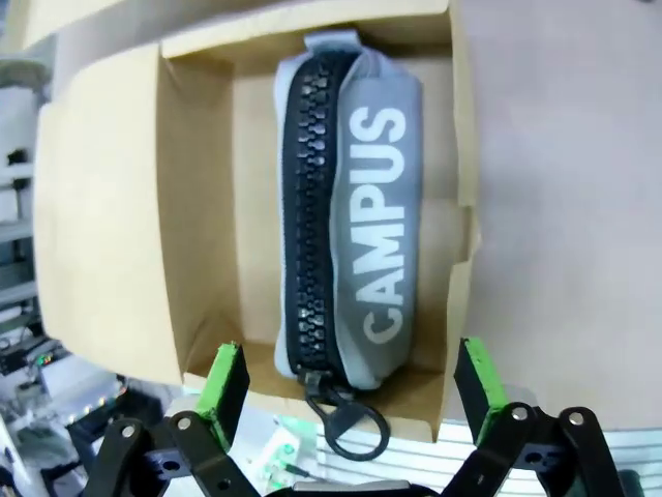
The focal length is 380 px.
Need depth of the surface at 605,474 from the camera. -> 6.1 centimetres
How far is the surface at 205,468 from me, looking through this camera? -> 7.5 centimetres
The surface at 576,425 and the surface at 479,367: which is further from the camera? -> the surface at 479,367
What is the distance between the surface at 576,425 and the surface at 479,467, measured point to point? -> 3.3 centimetres
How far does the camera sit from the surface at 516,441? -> 7.7 centimetres
